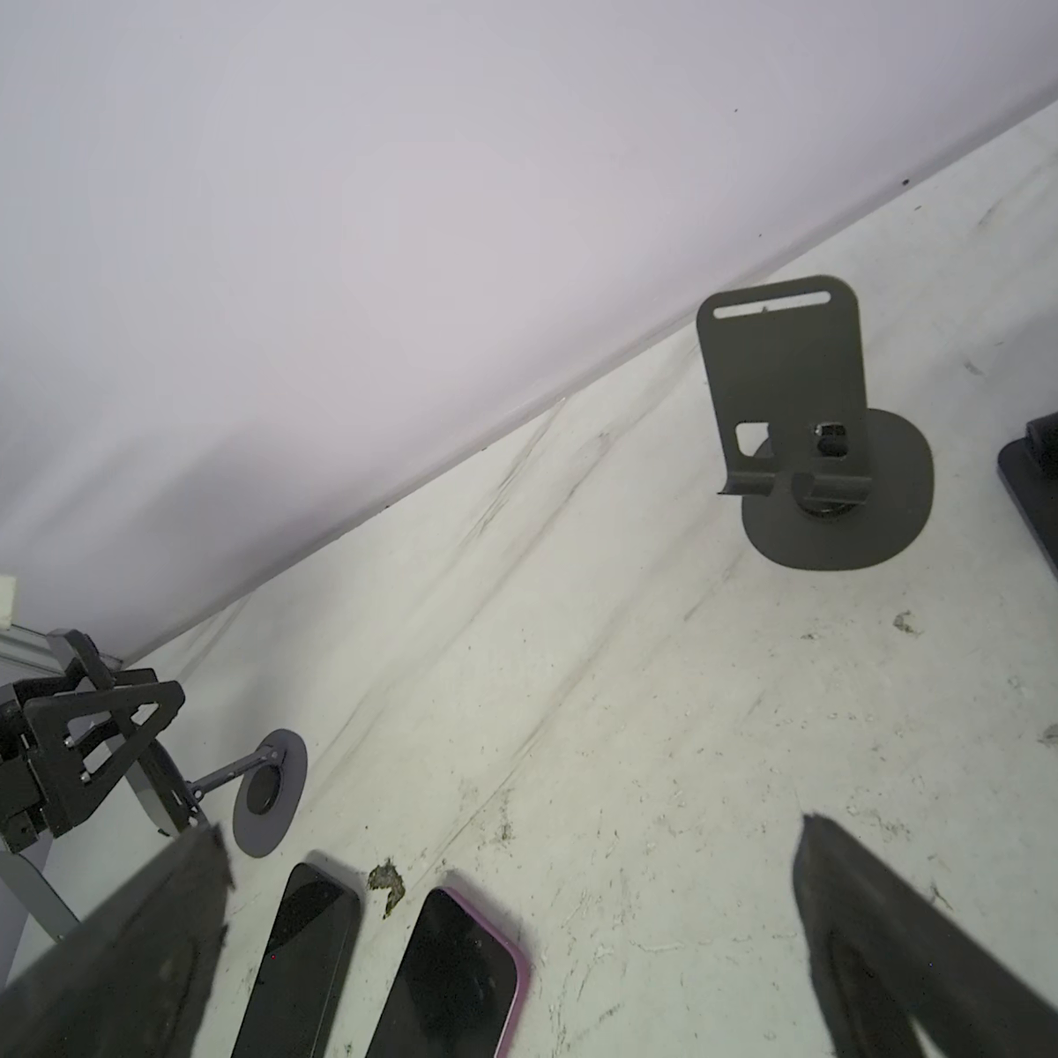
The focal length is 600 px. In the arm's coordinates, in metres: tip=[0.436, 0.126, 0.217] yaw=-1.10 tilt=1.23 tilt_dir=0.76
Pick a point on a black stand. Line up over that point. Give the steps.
Black stand: at (831, 487)
Going straight down, the gripper lands at: (837, 935)
Error right in the image: about 0.058 m
Error up in the image: about 0.136 m
Image right, in the arm's axes = (cos(yaw), sin(yaw)) = (cos(-1.10), sin(-1.10)) = (0.454, -0.891)
Image up, in the arm's axes = (-sin(yaw), cos(yaw)) = (0.891, 0.454)
Move = error right * image right + error up * image up = 0.058 * (0.454, -0.891) + 0.136 * (0.891, 0.454) = (0.148, 0.010) m
New position = tip + move = (0.436, 0.126) + (0.148, 0.010) = (0.584, 0.136) m
Distance to move = sqrt(0.148^2 + 0.010^2) = 0.148 m
Lined up to begin with (within 0.02 m)? 0.148 >= 0.02, so no
